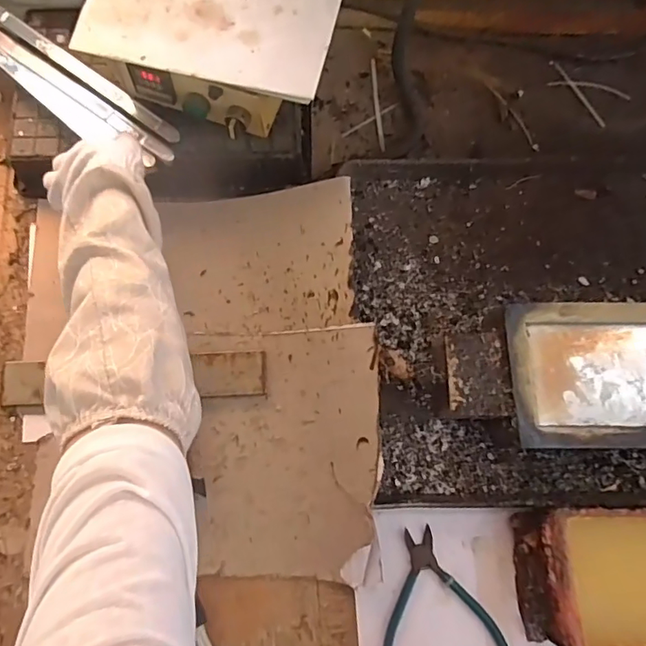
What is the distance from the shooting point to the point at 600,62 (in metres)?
0.727

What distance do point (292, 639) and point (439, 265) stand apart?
442mm

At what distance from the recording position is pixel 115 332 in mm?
321

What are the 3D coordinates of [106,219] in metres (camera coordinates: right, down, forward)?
(-0.180, -0.086, 0.408)

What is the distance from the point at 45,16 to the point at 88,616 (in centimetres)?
71.5

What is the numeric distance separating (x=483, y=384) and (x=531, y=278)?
182 millimetres

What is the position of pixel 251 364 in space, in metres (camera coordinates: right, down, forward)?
(-0.083, 0.047, 0.575)

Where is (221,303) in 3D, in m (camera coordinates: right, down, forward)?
(-0.124, -0.024, 0.605)

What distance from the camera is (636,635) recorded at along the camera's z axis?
0.538 metres

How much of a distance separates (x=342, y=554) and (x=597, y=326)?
0.349m

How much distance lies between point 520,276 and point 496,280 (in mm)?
28

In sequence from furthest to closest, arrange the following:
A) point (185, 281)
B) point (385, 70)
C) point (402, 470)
point (385, 70)
point (185, 281)
point (402, 470)

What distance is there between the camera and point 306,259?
0.582m

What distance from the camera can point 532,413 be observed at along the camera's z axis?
49.6 centimetres

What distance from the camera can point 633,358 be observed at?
526mm

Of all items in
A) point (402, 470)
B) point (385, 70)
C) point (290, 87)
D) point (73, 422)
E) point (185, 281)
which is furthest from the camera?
point (385, 70)

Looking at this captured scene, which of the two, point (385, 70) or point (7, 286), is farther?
point (385, 70)

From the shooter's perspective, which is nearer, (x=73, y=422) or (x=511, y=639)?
(x=73, y=422)

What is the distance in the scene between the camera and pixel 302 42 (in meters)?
0.516

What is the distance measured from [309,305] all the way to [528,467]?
29.1cm

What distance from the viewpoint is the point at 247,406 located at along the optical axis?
578 mm

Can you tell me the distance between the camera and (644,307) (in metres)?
0.537

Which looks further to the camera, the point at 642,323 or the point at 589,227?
the point at 589,227
